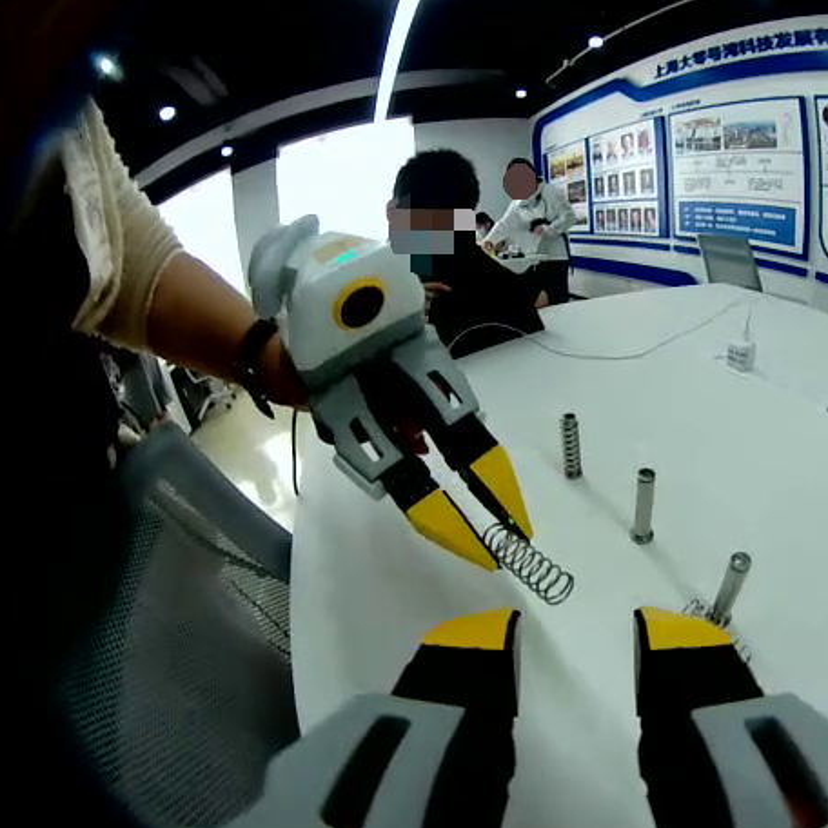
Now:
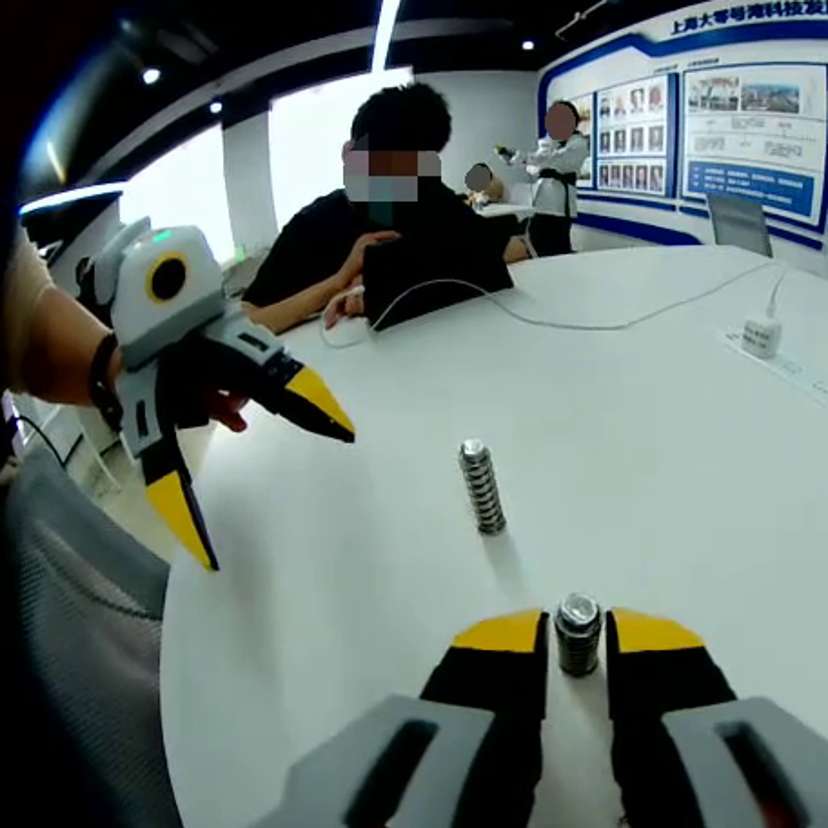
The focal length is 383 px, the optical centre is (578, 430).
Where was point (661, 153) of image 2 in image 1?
[653, 195]
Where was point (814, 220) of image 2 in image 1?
[798, 249]
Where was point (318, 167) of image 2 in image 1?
[326, 216]
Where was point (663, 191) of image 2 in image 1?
[657, 232]
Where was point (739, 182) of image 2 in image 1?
[727, 219]
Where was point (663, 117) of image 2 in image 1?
[652, 160]
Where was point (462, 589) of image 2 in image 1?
[560, 506]
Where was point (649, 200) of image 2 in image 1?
[644, 241]
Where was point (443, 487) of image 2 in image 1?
[534, 457]
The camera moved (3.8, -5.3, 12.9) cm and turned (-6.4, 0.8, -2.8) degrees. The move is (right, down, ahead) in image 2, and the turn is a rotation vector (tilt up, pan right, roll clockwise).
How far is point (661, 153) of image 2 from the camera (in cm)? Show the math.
Match in image 1: (653, 195)
Lens distortion: too large to triangulate
Depth by eye ≈ 230.1 cm
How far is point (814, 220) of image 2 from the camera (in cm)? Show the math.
Match in image 1: (798, 249)
Lens distortion: too large to triangulate
Depth by eye ≈ 156.8 cm
